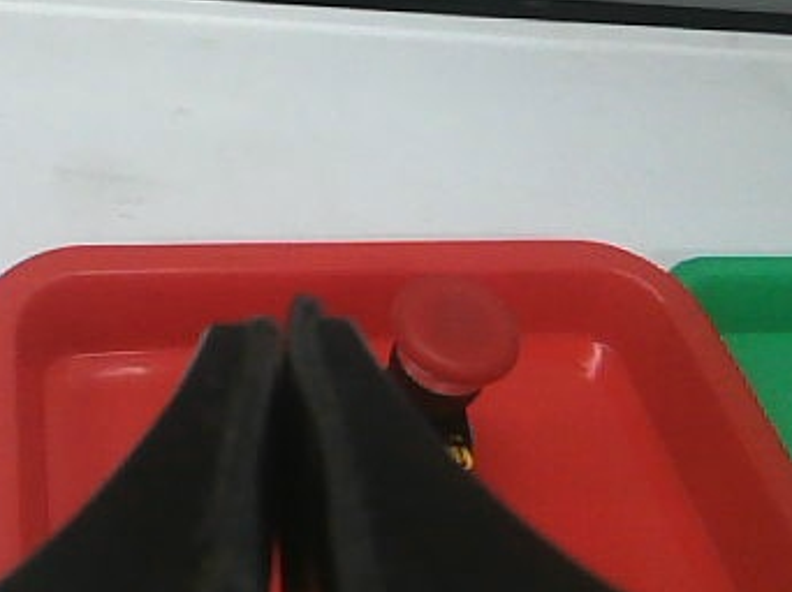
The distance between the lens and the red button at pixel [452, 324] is 13in.
